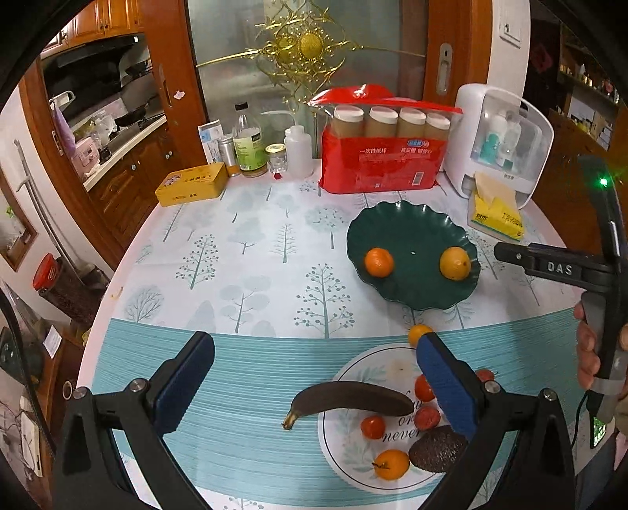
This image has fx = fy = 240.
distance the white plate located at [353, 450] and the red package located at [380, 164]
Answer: ~486 millimetres
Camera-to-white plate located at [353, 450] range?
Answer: ~218 millimetres
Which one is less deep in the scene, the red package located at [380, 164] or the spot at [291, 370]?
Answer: the spot at [291, 370]
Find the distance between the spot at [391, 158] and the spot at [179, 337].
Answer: ~501 millimetres
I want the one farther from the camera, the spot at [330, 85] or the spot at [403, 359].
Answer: the spot at [330, 85]
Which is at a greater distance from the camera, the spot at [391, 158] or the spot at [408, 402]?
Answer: the spot at [391, 158]
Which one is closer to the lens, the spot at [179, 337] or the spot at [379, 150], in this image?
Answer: the spot at [179, 337]
